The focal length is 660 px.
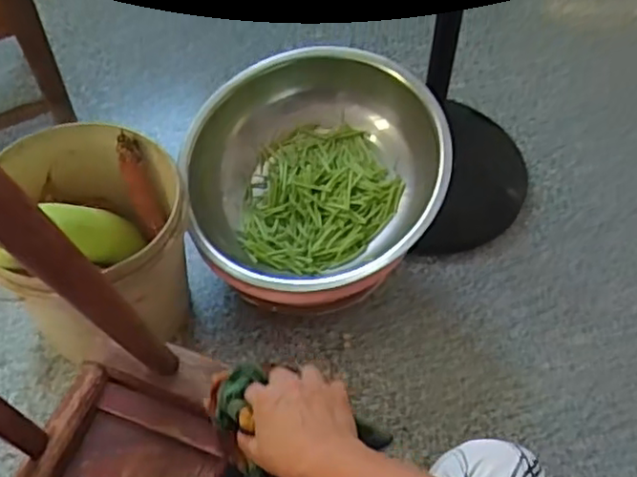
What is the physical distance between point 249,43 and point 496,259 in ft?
2.287

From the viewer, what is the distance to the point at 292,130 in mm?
1027

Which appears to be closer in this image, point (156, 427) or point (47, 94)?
point (156, 427)

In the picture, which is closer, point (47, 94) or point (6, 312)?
point (6, 312)

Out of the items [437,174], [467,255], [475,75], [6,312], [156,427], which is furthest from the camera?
[475,75]

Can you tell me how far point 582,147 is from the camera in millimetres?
1250

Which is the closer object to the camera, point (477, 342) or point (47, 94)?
point (477, 342)

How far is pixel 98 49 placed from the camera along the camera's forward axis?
4.441 ft

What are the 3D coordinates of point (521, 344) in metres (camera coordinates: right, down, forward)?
(0.306, 0.160, 1.008)

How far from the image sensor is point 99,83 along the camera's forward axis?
1.309 m

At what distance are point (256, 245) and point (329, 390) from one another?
1.453 ft

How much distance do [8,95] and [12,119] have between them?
119 millimetres

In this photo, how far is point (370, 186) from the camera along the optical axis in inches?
38.00

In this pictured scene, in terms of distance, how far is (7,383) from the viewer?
0.937 m

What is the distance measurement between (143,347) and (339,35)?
1012 mm

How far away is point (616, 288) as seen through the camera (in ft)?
3.500

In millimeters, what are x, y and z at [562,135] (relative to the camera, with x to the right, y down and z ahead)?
(459, -194, 1268)

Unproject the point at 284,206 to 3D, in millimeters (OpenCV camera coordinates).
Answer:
(-51, -47, 976)

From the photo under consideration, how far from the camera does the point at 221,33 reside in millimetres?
1410

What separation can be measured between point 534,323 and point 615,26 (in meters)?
0.812

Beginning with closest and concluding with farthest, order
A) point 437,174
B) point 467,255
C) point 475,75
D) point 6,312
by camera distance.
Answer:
point 437,174
point 6,312
point 467,255
point 475,75

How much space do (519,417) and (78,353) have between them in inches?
24.84

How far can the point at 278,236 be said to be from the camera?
95.4cm
